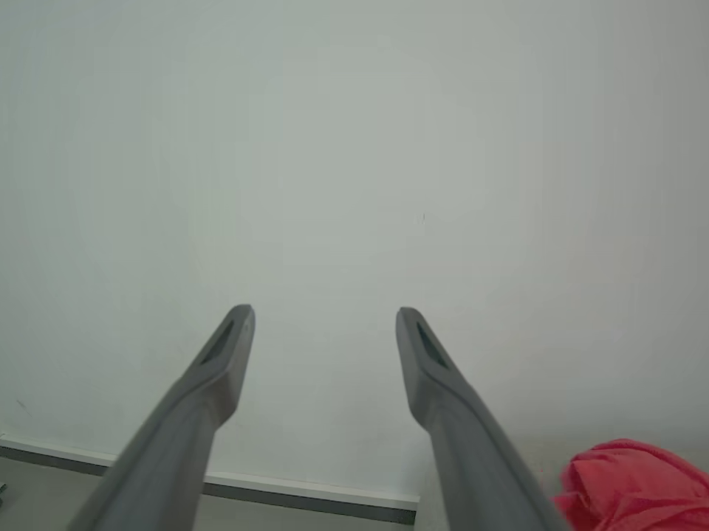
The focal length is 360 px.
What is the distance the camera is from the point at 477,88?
0.471m

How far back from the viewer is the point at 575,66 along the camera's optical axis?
0.452 m

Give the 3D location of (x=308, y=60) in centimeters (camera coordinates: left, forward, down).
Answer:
(6.3, 48.4, -27.0)

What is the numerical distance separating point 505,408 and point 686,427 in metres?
0.277

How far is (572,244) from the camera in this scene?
0.508 m

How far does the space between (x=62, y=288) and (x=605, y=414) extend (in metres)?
0.980

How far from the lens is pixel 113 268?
0.604m

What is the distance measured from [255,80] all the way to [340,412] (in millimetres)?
550

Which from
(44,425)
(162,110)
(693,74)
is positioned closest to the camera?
(693,74)

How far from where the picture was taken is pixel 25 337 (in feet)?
2.211

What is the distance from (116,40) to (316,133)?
32.2cm

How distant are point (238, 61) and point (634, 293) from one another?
633 mm

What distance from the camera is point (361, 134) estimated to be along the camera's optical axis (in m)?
0.502

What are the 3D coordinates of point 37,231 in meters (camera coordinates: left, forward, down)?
(0.581, 0.603, -0.064)

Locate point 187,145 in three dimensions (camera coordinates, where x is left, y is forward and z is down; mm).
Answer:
(254, 532, -181)

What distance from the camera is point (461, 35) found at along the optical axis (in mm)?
458

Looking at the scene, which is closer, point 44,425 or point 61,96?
point 61,96

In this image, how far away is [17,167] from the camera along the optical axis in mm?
573

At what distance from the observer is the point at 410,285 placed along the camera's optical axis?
21.70 inches

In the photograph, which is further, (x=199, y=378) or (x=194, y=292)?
(x=194, y=292)

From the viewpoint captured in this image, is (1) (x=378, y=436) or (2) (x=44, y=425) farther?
(2) (x=44, y=425)

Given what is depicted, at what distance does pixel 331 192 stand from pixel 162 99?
282 millimetres

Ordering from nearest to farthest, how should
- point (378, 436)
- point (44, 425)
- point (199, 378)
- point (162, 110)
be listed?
1. point (199, 378)
2. point (162, 110)
3. point (378, 436)
4. point (44, 425)
